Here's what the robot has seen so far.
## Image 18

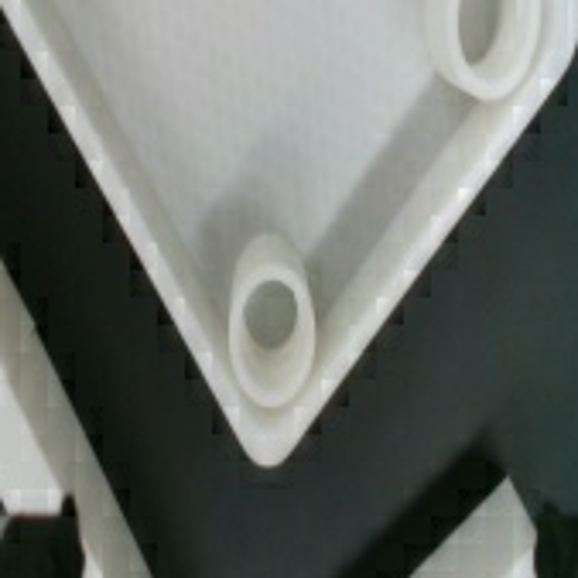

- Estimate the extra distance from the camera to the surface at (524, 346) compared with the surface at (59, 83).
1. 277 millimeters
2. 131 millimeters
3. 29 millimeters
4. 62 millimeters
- 4.
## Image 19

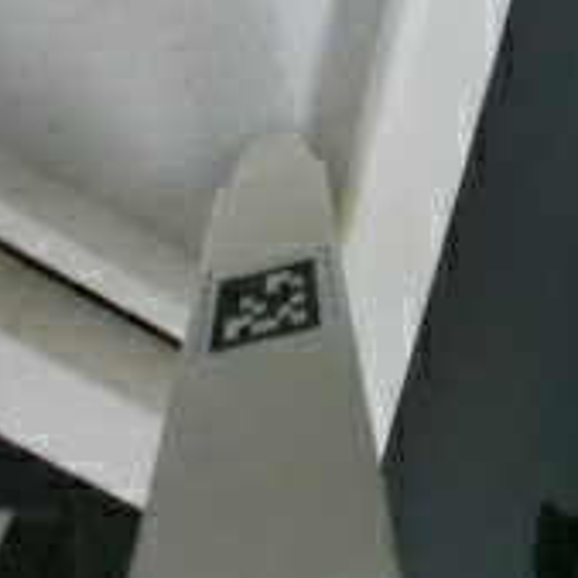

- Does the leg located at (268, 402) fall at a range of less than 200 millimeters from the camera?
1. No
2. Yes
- 2.
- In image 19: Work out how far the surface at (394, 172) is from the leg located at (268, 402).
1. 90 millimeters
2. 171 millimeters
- 1.
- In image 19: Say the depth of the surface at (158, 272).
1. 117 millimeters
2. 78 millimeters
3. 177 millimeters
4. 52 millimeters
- 3.
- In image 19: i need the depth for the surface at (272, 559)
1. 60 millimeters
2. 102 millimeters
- 1.
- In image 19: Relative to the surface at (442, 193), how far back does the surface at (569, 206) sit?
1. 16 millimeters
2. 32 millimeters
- 2.
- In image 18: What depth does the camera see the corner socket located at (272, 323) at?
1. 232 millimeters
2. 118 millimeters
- 1.
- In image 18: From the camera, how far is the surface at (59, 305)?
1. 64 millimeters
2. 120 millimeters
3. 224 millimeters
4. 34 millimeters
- 3.
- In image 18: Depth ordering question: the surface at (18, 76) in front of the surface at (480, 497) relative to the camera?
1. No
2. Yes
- 2.
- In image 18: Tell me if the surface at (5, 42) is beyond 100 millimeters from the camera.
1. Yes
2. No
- 1.
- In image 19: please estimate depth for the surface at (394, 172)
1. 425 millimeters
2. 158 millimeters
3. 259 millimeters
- 2.
